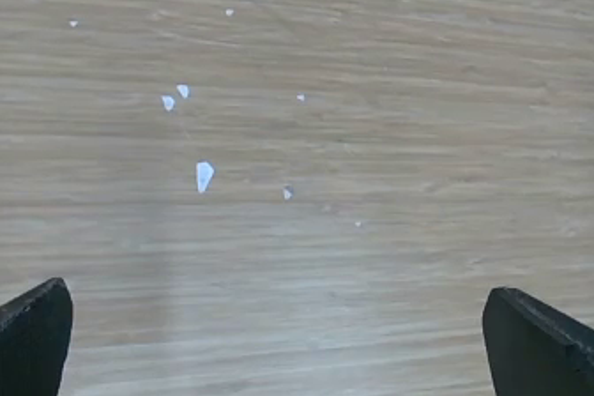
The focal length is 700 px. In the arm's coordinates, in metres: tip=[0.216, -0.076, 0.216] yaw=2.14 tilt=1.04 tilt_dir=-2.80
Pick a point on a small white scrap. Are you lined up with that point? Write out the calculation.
Small white scrap: pixel (204, 170)
Going straight down, the gripper lands at: (134, 293)
Error right in the image ~ 0.033 m
Error up in the image ~ 0.063 m
Image right, in the arm's axes = (cos(yaw), sin(yaw)) = (cos(2.14), sin(2.14)) = (-0.539, 0.842)
Image up, in the arm's axes = (-sin(yaw), cos(yaw)) = (-0.842, -0.539)
Move = error right * image right + error up * image up = 0.033 * (-0.539, 0.842) + 0.063 * (-0.842, -0.539) = (-0.071, -0.006) m
Goal = tip + move = (0.216, -0.076) + (-0.071, -0.006) = (0.145, -0.082) m
Distance to move = sqrt((-0.071)**2 + (-0.006)**2) = 0.071 m
Lined up (within 0.02 m)? 0.071 >= 0.02, so no
